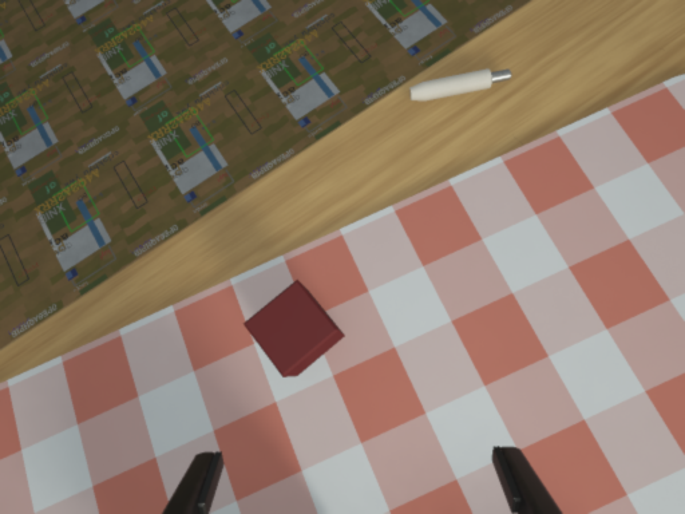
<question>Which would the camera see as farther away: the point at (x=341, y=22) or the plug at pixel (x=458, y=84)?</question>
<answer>point at (x=341, y=22)</answer>
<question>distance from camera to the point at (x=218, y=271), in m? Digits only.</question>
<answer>0.214</answer>
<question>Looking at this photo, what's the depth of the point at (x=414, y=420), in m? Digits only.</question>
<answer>0.185</answer>
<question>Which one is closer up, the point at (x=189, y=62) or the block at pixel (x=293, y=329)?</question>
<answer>block at pixel (x=293, y=329)</answer>
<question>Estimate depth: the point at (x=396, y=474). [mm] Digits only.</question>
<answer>180</answer>
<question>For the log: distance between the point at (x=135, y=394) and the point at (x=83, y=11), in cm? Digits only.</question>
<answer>138.7</answer>
